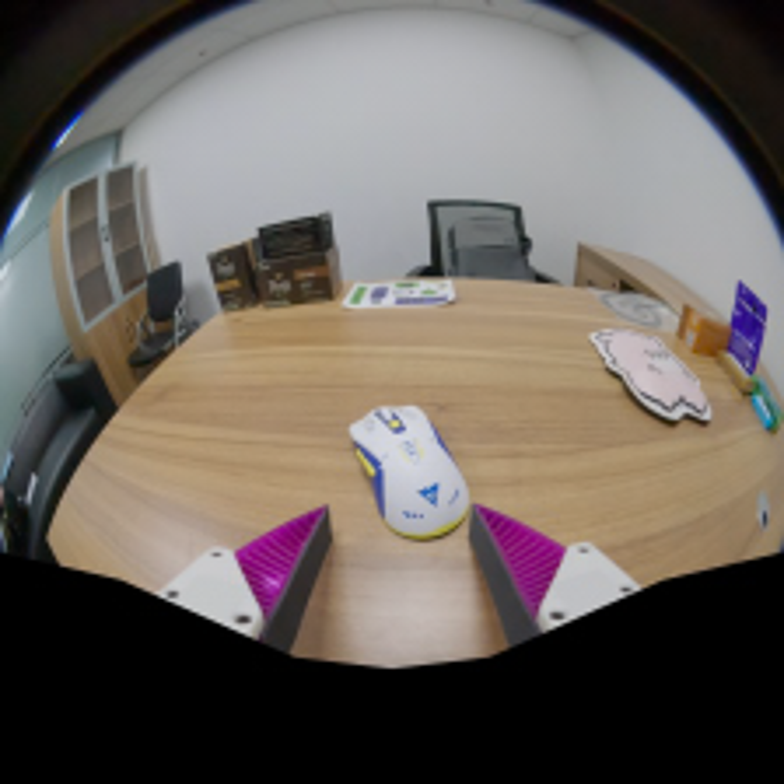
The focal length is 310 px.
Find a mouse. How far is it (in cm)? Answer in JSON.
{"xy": [421, 491], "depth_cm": 19.1}
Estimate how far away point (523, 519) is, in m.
0.190
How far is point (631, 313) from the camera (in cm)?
46.1
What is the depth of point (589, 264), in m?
1.039
